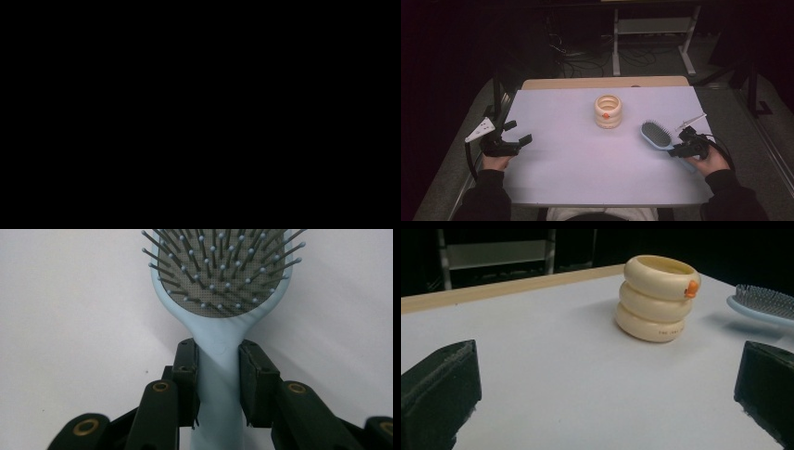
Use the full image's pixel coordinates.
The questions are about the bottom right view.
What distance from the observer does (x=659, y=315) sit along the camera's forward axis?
1.132 feet

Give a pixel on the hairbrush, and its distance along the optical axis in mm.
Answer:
[766, 302], 423 mm

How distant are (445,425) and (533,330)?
29.3cm

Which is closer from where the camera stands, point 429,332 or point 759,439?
point 759,439

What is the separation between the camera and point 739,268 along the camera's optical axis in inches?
46.35

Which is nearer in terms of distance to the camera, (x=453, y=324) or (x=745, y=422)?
(x=745, y=422)

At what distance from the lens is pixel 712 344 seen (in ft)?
1.314

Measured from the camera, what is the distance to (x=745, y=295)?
435 mm

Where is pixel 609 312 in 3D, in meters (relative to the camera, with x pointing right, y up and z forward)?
(0.020, 0.045, 0.434)

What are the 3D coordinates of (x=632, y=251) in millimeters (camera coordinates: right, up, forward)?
(211, 533, 1570)

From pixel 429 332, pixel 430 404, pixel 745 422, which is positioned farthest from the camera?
pixel 429 332

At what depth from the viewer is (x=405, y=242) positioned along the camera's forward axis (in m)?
1.110

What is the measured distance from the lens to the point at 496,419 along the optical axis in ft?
0.736

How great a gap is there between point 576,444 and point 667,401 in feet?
0.369

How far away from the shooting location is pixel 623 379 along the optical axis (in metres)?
0.298

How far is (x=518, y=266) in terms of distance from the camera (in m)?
2.130

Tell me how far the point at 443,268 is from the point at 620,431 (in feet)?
5.126

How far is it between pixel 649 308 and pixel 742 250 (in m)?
1.045
